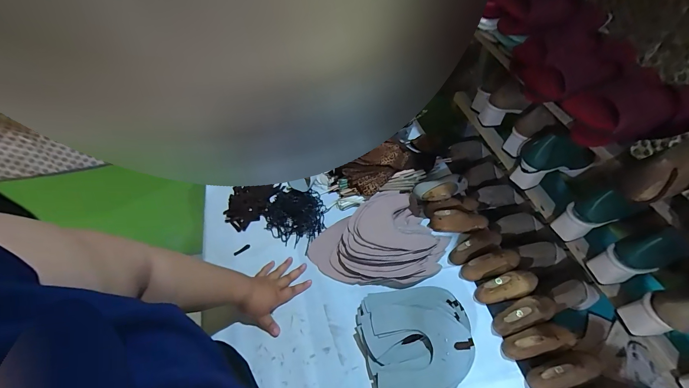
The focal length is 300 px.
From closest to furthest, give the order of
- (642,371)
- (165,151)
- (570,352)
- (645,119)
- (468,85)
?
(645,119) → (570,352) → (642,371) → (165,151) → (468,85)

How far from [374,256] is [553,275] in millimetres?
490

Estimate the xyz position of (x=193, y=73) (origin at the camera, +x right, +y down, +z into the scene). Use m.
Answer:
(-0.541, -0.431, 1.087)

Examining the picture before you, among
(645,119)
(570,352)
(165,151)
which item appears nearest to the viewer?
(645,119)

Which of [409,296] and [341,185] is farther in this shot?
[341,185]

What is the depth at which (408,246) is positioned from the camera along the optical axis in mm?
683

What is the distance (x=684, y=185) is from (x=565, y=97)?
0.195 meters

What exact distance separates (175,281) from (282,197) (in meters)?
0.407

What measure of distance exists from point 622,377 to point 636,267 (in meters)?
0.339

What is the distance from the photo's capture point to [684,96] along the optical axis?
0.458 meters

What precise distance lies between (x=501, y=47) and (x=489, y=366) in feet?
2.125

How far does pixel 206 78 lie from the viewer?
1094mm

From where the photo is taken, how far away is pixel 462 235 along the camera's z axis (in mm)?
737

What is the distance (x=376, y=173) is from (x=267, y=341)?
47.1 cm

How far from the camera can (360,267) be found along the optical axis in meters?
0.676

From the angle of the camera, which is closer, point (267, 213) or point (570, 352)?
point (570, 352)

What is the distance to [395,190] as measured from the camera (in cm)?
81.5

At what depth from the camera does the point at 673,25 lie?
63.8cm

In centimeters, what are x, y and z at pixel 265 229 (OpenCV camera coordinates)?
(-20.1, 9.2, 77.6)

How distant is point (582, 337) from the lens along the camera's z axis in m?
0.709

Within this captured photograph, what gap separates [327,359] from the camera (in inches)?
23.10

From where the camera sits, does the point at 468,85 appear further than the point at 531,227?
Yes

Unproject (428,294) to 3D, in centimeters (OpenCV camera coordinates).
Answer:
(16.6, 19.6, 59.6)
